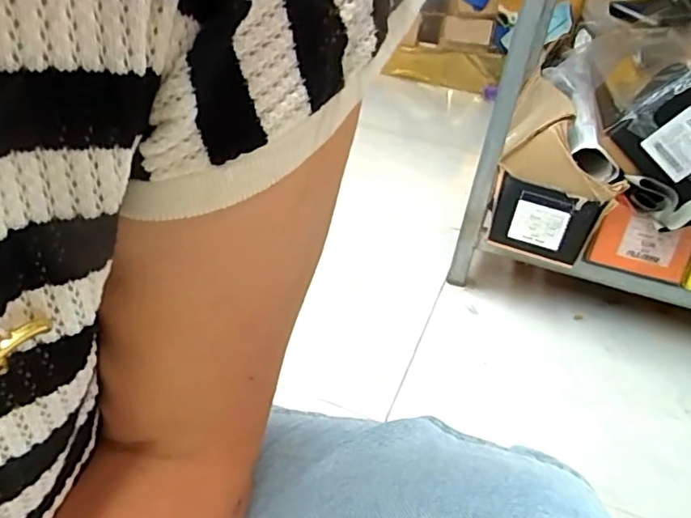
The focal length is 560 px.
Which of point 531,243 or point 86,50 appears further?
point 531,243

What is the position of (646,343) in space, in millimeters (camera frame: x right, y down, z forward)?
(623, 175, 1154)

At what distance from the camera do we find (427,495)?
0.710 feet

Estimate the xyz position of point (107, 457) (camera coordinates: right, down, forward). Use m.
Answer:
(-0.091, 0.076, 0.213)

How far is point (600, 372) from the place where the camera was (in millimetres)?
1087

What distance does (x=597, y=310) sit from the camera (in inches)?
48.37

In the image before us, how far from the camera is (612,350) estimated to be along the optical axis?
1.135m

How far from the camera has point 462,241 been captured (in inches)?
48.91

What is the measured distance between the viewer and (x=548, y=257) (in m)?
1.103

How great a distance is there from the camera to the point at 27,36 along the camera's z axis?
10.7 cm

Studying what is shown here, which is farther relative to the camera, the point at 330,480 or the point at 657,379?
the point at 657,379

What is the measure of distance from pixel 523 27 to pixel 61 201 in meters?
1.095

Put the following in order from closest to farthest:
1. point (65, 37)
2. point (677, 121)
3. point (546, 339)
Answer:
1. point (65, 37)
2. point (677, 121)
3. point (546, 339)

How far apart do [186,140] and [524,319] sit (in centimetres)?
119.1

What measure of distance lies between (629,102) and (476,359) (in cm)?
59.4

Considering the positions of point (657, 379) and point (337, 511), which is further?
point (657, 379)

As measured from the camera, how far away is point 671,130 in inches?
40.31

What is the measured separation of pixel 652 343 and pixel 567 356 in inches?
7.29

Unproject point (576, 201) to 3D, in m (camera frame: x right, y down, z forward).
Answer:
(0.442, -0.109, 1.068)

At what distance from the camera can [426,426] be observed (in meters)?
0.263

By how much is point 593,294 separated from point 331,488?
3.801 feet

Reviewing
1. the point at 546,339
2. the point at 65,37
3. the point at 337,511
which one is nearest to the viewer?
the point at 65,37

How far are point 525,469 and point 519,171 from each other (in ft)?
3.059
